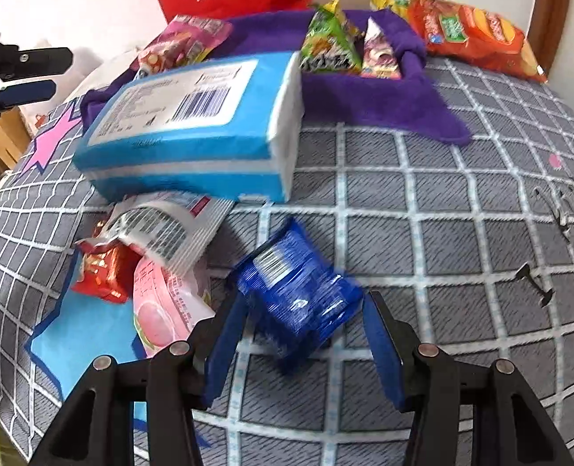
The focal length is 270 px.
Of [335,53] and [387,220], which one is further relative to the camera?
[335,53]

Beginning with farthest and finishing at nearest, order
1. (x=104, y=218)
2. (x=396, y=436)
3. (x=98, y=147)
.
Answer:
(x=104, y=218)
(x=98, y=147)
(x=396, y=436)

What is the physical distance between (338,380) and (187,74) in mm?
199

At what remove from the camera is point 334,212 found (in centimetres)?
15.0

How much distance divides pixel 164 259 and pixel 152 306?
0.072 feet

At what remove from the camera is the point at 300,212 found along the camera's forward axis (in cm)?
15.3

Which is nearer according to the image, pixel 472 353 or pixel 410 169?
pixel 472 353

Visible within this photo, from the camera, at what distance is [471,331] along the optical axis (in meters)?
0.104

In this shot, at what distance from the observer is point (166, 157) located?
135 millimetres

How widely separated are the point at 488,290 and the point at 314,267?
0.096 m

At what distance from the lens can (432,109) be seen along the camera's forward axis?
0.160 metres

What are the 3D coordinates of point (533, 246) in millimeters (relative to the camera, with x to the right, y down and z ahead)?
(152, 9, 117)

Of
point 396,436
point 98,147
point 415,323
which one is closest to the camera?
point 396,436

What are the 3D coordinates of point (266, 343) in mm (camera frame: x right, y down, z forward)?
(-10, 51, 120)

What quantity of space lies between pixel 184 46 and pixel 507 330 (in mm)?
368

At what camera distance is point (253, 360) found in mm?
116

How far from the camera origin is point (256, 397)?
0.348 feet

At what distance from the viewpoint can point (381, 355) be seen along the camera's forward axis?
78 mm

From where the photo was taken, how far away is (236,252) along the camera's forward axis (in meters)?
0.147

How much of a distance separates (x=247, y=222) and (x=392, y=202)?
0.085 meters

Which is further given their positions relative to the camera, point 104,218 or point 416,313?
point 104,218

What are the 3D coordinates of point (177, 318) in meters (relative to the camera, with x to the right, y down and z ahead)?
(-0.046, 0.036, 0.103)

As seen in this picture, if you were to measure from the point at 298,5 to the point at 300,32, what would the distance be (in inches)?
2.35
